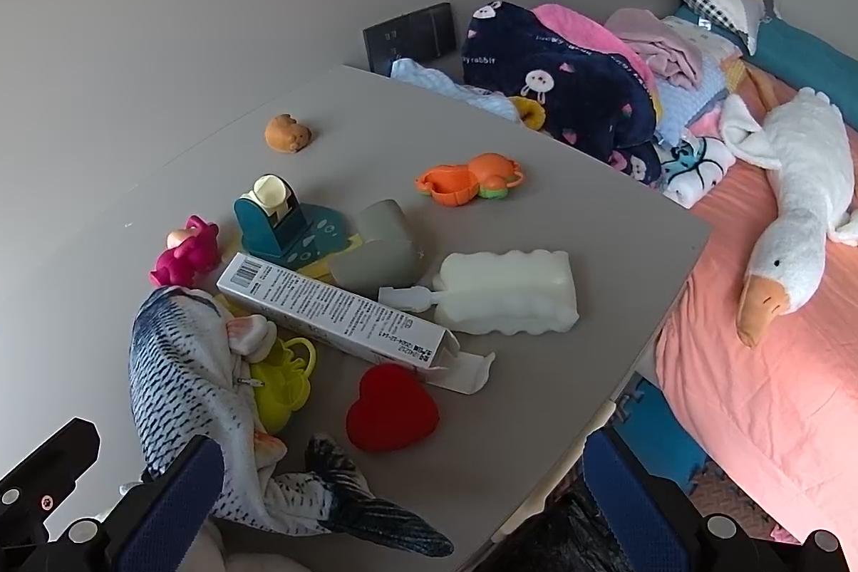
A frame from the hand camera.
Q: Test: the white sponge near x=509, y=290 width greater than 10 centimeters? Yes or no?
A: No
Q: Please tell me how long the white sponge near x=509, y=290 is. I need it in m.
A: Around 0.115 meters
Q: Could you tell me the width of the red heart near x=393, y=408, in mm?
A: Around 43 millimeters
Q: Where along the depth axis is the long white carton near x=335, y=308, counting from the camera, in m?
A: Around 0.241 meters
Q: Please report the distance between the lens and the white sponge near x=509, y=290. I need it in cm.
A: Around 24.3 centimeters
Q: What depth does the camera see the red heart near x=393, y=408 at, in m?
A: Around 0.219 meters
